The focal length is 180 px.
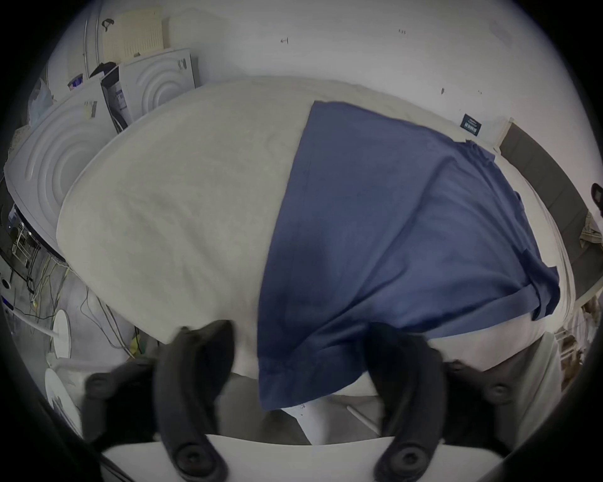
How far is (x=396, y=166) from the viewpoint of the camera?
0.22m

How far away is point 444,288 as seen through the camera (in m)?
0.13

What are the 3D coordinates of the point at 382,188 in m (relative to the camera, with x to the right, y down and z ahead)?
(0.093, -0.062, 0.188)

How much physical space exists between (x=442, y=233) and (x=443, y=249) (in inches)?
0.85

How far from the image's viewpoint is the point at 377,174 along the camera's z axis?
0.20 m

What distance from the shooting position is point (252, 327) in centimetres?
11.5

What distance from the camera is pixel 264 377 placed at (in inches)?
3.72

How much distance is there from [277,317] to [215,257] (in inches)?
2.67

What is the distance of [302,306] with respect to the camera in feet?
0.40

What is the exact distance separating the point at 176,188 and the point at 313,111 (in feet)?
0.98

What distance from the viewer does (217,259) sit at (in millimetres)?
133

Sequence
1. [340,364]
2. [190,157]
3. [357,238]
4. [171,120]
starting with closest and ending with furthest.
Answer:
[340,364] → [357,238] → [190,157] → [171,120]

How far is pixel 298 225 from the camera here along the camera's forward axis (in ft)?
0.51

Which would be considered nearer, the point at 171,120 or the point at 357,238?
the point at 357,238

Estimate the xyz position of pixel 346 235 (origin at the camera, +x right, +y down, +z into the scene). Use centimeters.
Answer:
(3.9, -0.5, 15.2)

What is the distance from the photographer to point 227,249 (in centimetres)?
13.7

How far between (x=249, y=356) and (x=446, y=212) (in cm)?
26.2

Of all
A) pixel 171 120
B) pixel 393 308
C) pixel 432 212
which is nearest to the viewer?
pixel 393 308

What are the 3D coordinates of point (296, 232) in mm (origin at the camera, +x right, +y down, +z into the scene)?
(-5, -8, 151)

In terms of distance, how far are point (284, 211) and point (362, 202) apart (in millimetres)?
81

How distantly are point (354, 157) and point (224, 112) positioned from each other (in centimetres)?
31.1

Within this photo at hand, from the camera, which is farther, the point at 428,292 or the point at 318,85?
the point at 318,85

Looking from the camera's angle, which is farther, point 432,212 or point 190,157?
point 190,157
